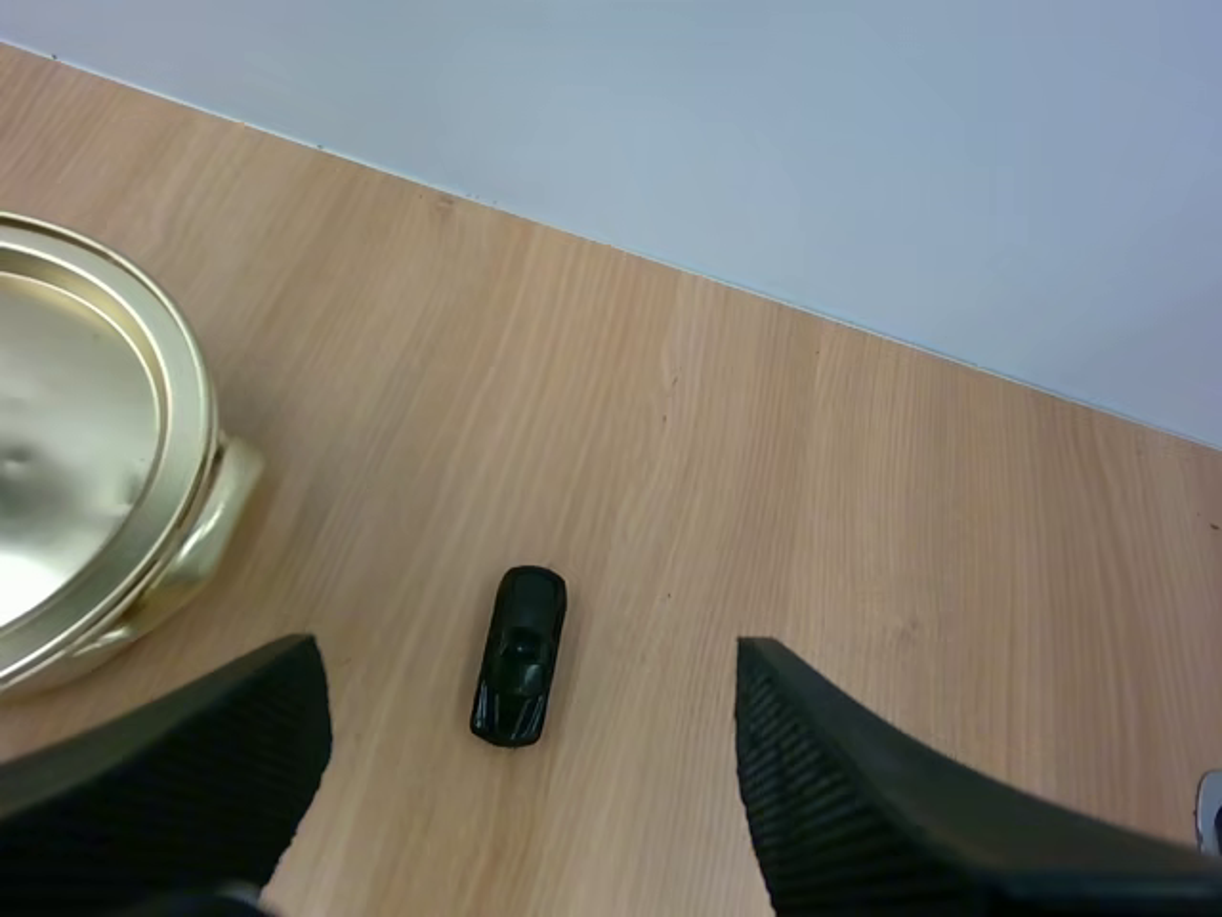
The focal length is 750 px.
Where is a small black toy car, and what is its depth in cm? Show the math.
Pixel: (531, 597)
Edges: (502, 746), (537, 568)
Span in pixels = √((537 − 502)² + (746 − 568)²) = 181 px
Physical span ≈ 6.8 cm
Depth = focal length × physical span ÷ span in pixels = 750 × 6.8 ÷ 181 = 28.2 cm
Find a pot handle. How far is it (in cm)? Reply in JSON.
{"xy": [239, 467], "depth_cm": 21.9}
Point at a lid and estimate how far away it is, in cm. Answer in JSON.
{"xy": [107, 430], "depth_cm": 23.2}
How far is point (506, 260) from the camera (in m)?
0.385
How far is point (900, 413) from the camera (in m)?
0.394
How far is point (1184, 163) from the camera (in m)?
0.291
